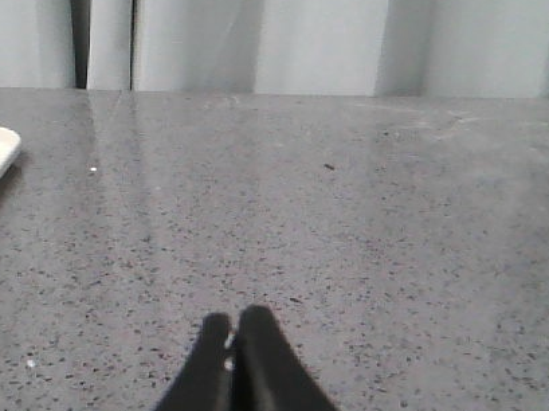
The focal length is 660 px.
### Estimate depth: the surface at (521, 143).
528 mm

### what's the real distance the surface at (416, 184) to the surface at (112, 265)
213 mm

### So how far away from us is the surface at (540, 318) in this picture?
304 mm

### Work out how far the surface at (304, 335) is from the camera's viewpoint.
280 mm

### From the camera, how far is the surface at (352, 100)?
619 mm

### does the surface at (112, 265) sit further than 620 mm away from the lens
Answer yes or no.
no

